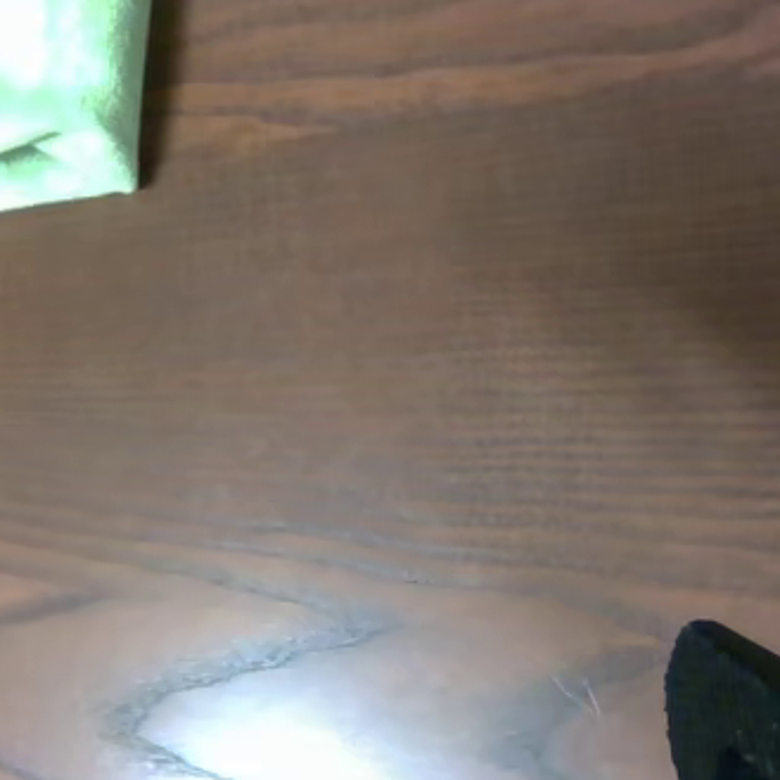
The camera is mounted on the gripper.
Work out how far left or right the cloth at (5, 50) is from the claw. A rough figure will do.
5 in to the left to line up with the cloth at (5, 50).

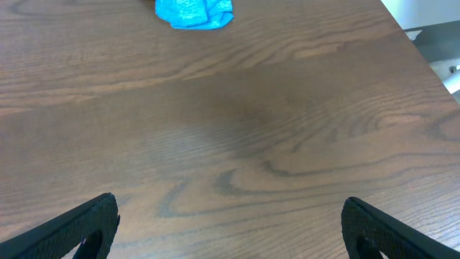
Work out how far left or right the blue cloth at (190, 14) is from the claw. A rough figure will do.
3 in to the left to line up with the blue cloth at (190, 14).

